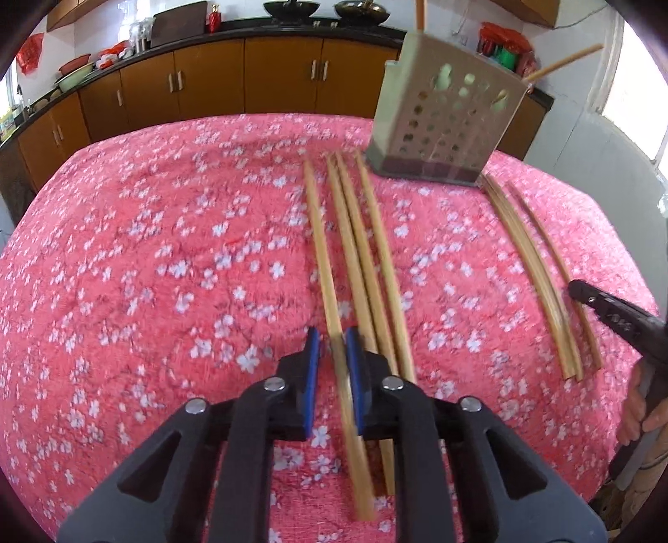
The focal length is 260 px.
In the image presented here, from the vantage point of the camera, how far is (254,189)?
19.5 cm

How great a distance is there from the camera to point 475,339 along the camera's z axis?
13.9 cm

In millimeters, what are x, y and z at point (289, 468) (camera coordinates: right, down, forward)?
(-20, 88, 90)

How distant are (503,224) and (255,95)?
1.34 metres

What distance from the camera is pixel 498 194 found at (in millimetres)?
252

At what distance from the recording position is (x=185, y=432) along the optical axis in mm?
52

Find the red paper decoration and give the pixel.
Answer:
(29,53)

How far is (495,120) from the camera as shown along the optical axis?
179 millimetres

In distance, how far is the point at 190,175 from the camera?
0.654ft

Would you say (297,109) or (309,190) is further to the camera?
(297,109)

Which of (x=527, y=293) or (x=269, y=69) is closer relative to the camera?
(x=527, y=293)

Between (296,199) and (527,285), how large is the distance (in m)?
0.21

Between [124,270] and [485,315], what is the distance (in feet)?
0.82

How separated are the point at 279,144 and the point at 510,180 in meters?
0.33

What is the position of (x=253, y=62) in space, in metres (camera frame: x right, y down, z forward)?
(-0.387, -1.033, 0.897)

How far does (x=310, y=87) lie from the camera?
3.475ft

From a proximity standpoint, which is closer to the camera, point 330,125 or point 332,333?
point 332,333

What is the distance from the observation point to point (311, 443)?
0.10 metres
